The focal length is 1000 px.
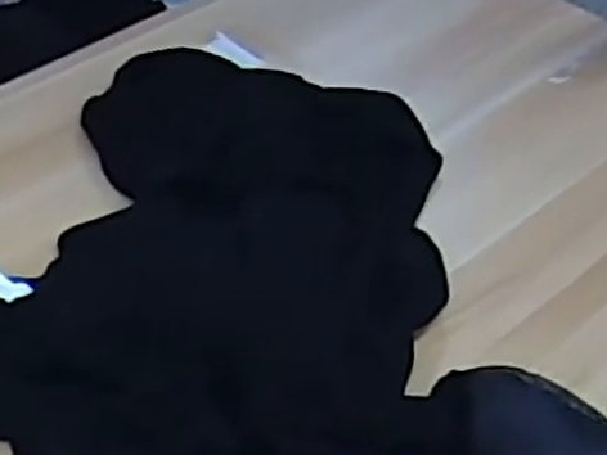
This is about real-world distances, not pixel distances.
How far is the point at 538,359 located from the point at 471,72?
42.5 centimetres

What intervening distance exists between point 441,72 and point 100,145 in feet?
1.36

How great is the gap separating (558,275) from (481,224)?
96 millimetres

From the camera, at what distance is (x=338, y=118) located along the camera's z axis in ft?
3.59

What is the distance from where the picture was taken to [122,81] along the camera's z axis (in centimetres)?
109.5

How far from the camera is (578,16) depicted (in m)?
1.26

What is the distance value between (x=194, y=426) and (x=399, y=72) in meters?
0.56

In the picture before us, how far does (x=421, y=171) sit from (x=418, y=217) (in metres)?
0.07

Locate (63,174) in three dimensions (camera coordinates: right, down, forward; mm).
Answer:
(-259, -58, 1067)

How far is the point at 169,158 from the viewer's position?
1020mm

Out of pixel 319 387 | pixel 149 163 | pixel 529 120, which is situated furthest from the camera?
pixel 529 120

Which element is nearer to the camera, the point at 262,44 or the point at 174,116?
the point at 174,116

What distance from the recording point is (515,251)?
3.263ft

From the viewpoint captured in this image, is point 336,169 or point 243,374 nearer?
point 243,374

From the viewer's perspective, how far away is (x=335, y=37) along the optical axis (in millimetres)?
1244

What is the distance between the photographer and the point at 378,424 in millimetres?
783

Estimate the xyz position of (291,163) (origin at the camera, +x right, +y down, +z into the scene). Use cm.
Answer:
(-1.3, -6.6, 103.7)

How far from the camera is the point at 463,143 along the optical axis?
111.0 centimetres

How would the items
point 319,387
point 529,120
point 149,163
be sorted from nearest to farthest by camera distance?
point 319,387 → point 149,163 → point 529,120

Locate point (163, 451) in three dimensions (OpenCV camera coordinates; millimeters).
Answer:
(-107, 171, 765)

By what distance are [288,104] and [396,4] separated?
25.7 cm

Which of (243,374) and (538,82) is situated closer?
(243,374)

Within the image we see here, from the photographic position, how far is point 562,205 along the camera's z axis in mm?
1044
